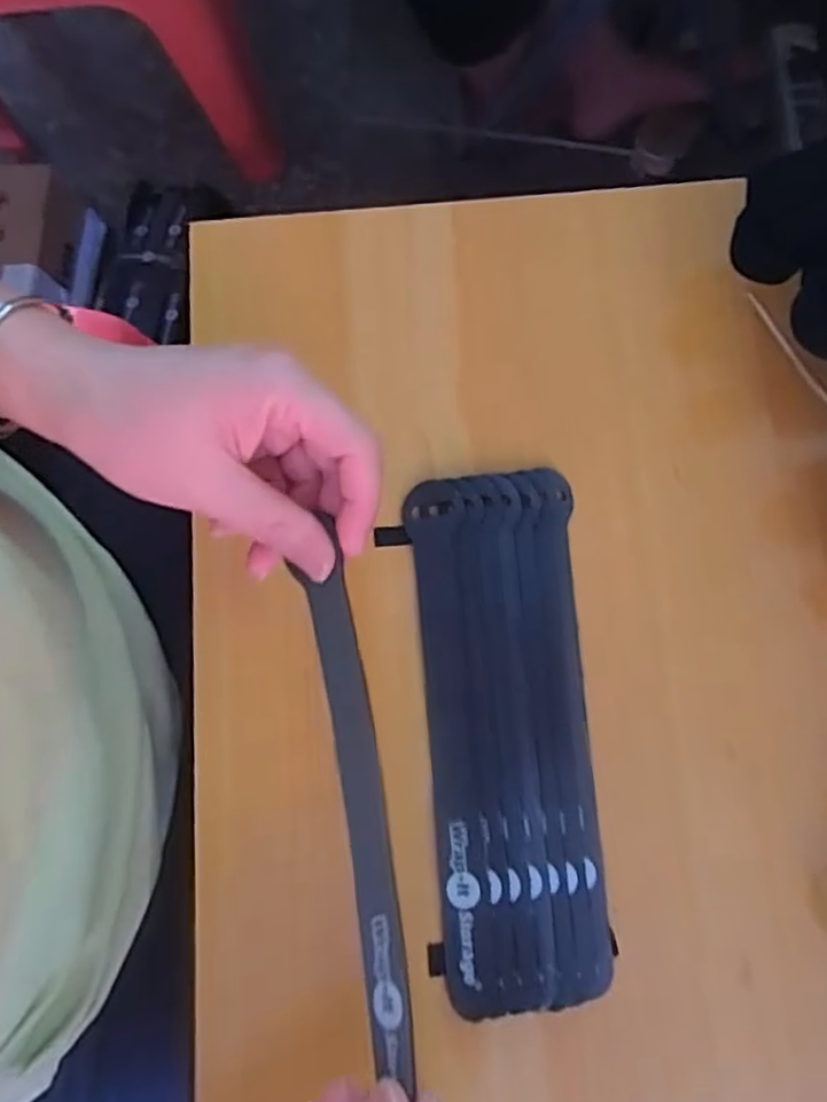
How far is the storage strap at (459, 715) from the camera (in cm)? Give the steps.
Edges: (455, 476), (466, 1018)
True span ≈ 21.8 cm
Apparent span = sqrt((466 - 455)^2 + (1018 - 476)^2) = 542 px
Focal length ≈ 770 px
Depth = focal length * true span / apparent span = 770 * 21.8 / 542 = 31.0 cm
